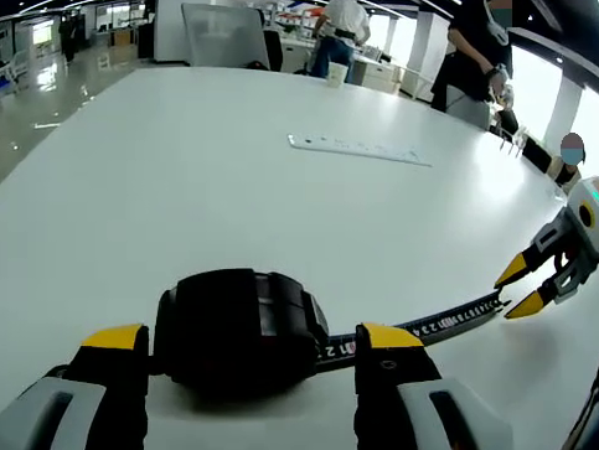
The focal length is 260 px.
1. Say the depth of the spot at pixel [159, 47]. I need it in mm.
About 3040 millimeters
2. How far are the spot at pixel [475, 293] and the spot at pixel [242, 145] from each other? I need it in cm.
About 37.3 centimeters
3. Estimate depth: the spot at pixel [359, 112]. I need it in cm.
About 64.0 centimeters
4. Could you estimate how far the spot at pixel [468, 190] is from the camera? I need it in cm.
About 44.8 centimeters
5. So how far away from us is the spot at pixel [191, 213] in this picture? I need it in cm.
About 24.6 centimeters
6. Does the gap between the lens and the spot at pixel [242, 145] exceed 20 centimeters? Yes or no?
Yes
